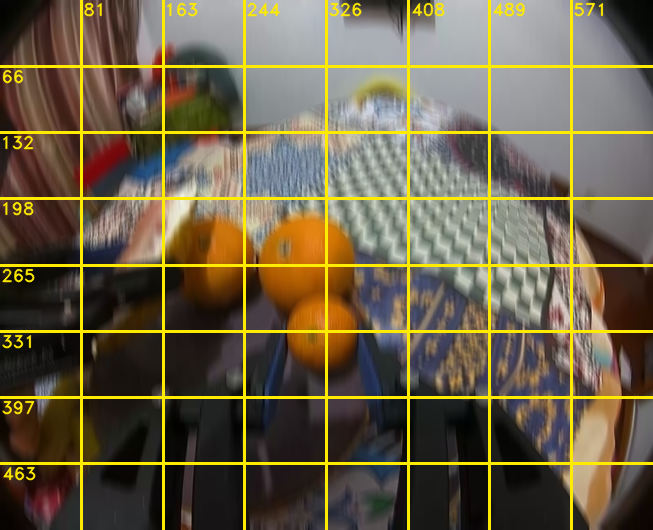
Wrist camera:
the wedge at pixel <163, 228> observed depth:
12.0 cm
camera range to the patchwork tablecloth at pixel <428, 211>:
22.9 cm
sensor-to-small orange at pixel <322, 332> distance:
10.6 cm
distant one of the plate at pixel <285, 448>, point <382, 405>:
the plate at pixel <285, 448>
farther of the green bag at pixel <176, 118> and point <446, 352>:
the green bag at pixel <176, 118>
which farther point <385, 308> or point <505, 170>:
point <505, 170>
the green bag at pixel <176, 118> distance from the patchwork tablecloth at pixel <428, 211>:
142.9 cm
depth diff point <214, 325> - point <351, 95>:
-87.0 cm
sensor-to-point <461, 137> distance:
30.3 cm
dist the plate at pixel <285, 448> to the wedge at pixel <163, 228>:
13.1 cm
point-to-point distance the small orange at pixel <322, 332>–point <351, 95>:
130.6 cm
